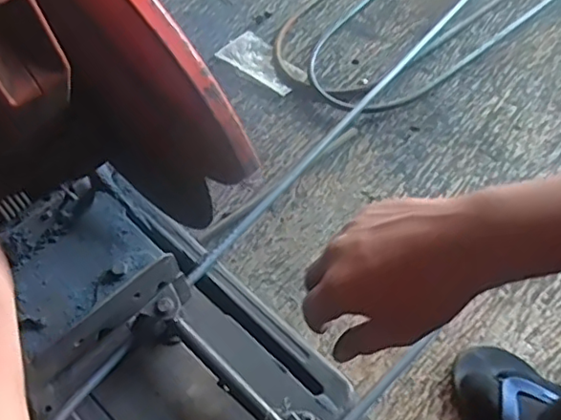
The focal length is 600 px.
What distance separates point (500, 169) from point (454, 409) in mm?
359

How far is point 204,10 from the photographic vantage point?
104.5cm

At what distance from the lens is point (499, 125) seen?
2.950 ft

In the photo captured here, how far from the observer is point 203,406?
614 mm

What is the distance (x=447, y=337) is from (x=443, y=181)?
23.3 cm

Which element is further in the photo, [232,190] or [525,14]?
[525,14]

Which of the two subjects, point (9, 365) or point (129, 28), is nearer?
point (9, 365)

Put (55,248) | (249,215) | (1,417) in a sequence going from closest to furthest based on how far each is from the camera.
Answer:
(1,417)
(55,248)
(249,215)

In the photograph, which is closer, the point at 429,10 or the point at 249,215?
the point at 249,215

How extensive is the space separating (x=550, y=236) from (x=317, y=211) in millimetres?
526

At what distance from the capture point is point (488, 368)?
680 mm

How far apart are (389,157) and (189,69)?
1.858ft

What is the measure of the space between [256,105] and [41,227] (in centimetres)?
38.0

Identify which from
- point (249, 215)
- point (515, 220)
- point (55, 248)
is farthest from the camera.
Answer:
point (249, 215)

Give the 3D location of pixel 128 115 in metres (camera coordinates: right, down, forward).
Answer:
(-0.108, -0.068, 0.425)

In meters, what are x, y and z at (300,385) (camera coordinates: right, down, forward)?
(0.021, 0.184, 0.628)

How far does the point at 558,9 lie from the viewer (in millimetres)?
1011

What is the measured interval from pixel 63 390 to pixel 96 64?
0.389 metres

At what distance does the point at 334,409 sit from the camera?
619 millimetres

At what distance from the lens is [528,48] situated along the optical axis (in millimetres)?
977

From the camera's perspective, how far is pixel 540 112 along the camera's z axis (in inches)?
35.81

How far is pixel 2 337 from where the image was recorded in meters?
0.247

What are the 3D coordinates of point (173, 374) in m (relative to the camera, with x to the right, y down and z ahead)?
(-0.113, 0.175, 0.633)
